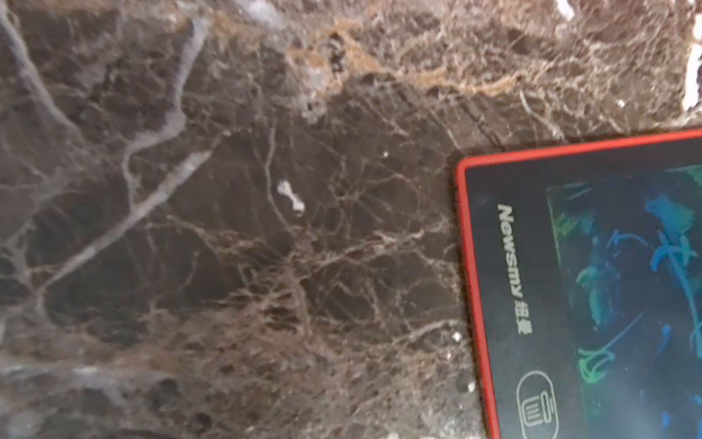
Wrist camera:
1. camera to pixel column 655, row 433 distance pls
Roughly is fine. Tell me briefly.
Close to 16 centimeters.
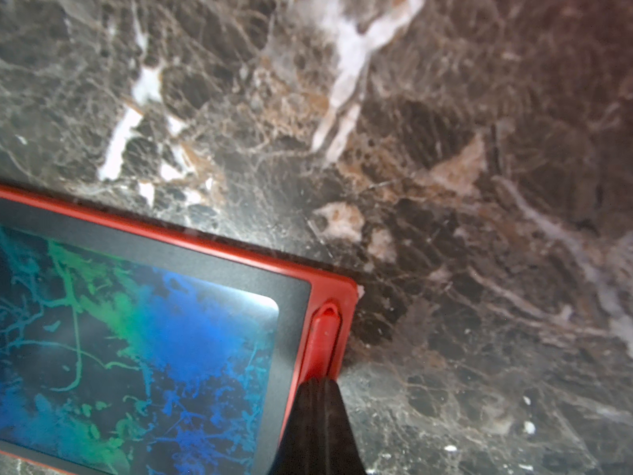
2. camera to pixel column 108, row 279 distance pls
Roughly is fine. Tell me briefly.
Close to 10 centimeters.
